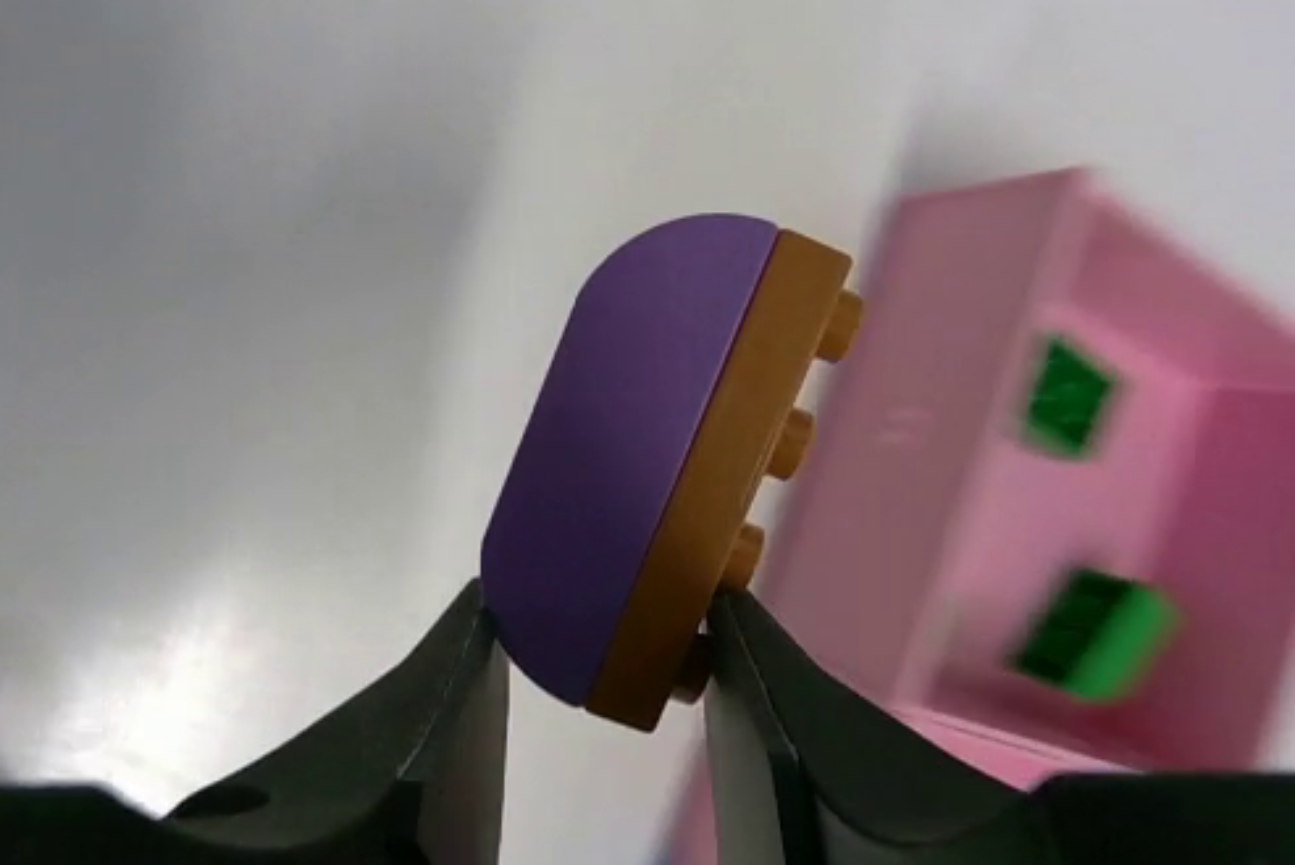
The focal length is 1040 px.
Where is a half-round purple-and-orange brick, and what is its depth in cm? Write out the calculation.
Pixel: (663, 419)
Opposite edges: (554, 694), (756, 219)
Apparent span = sqrt((756 - 554)^2 + (694 - 219)^2) = 516 px
Physical span ≈ 6.2 cm
Distance from the camera = focal length * physical span / apparent span = 1040 * 6.2 / 516 = 12.5 cm
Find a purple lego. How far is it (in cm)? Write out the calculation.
Pixel: (655, 314)
Opposite edges: (515, 660), (698, 215)
Apparent span = sqrt((698 - 515)^2 + (660 - 215)^2) = 481 px
Physical span ≈ 5.8 cm
Distance from the camera = focal length * physical span / apparent span = 1040 * 5.8 / 481 = 12.5 cm
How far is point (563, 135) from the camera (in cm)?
27.9
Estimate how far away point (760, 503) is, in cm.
32.5
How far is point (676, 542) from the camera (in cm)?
12.4
